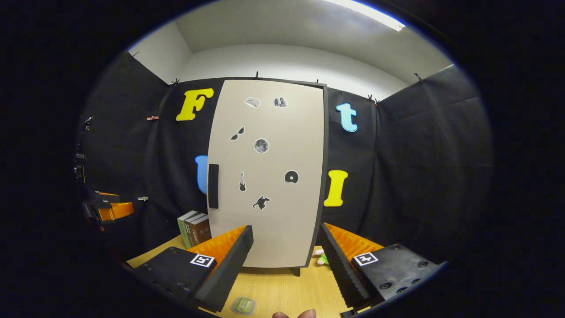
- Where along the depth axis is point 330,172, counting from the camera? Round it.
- 105 centimetres
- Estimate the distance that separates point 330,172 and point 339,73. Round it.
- 110 centimetres
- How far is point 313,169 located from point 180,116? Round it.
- 83 centimetres
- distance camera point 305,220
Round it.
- 43 centimetres
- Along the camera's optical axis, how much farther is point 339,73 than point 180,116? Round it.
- 40 centimetres
